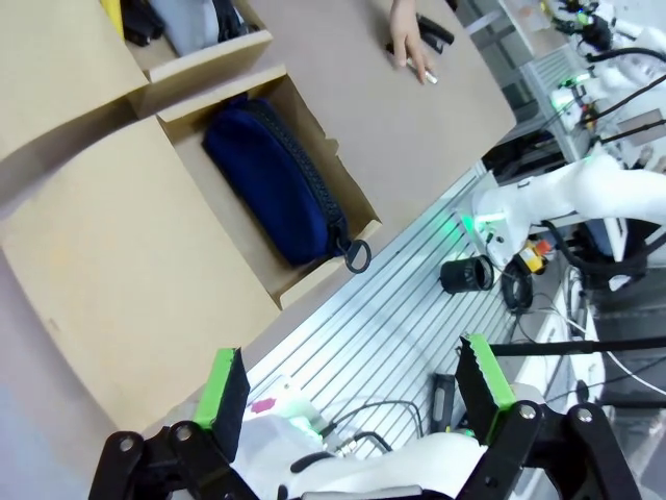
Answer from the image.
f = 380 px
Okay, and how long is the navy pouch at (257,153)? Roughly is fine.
Approx. 22 cm.
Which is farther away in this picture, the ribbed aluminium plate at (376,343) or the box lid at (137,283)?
The ribbed aluminium plate.
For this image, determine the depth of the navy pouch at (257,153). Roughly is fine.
Approx. 42 cm.
